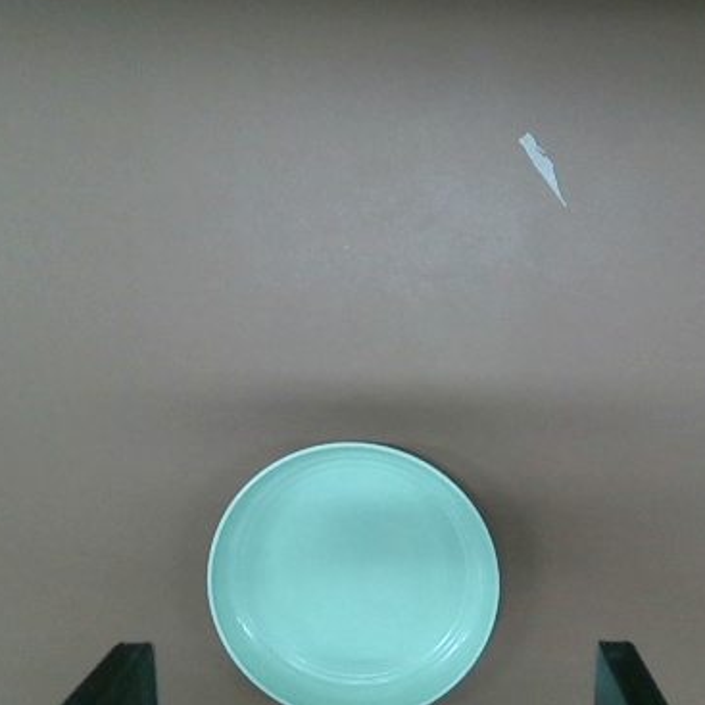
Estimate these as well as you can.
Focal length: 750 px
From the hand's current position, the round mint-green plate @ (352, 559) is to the left.
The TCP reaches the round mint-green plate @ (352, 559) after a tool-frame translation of 4.1 cm left, 9.7 cm down and 35.0 cm forward.
